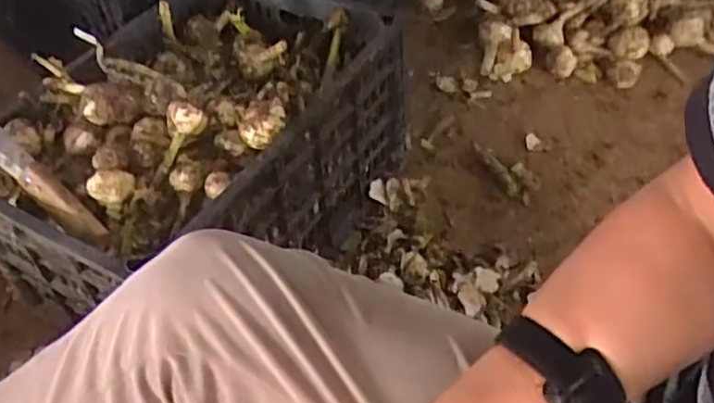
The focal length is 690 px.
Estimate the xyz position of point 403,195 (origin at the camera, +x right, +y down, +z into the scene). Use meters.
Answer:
(0.060, -0.009, 0.908)

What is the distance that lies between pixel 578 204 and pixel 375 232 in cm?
26.6

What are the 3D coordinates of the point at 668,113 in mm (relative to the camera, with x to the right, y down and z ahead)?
(479, -136, 1087)

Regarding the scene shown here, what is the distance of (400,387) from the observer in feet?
1.399

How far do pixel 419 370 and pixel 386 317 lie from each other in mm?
46

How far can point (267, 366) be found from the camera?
0.446 m

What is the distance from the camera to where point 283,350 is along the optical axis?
0.445m

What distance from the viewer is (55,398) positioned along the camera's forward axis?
51.3 centimetres

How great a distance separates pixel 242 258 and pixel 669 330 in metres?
0.267

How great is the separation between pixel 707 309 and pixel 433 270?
0.455m

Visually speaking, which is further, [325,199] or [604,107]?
[604,107]

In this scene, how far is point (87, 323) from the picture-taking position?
508mm

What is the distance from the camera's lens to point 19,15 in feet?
3.540

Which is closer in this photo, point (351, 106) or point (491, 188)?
point (351, 106)

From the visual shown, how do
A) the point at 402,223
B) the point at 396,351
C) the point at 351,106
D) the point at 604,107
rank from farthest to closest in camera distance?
the point at 604,107, the point at 402,223, the point at 351,106, the point at 396,351

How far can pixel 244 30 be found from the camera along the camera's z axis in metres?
0.812

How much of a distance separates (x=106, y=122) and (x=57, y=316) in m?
0.293

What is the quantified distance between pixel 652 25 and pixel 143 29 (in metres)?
0.811

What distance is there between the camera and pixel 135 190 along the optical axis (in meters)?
0.632

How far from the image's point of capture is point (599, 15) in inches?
45.05

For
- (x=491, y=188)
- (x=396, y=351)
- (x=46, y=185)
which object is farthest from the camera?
(x=491, y=188)

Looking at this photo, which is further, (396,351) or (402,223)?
(402,223)

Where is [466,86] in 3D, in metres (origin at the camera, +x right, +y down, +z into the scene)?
(0.170, -0.180, 1.089)
